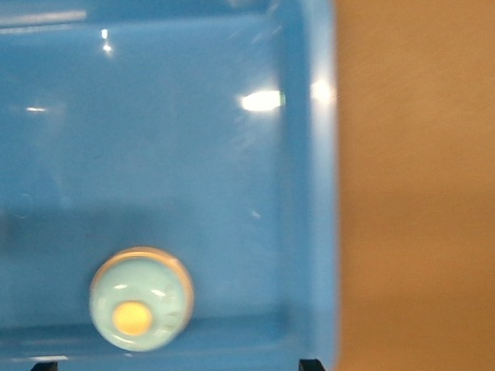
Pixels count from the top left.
Which half of the photo should I crop off to remove the bell, right or left?
Answer:
left
To slide the bell to the horizontal centre of the photo, which way should it move, right or left?
Answer:
right
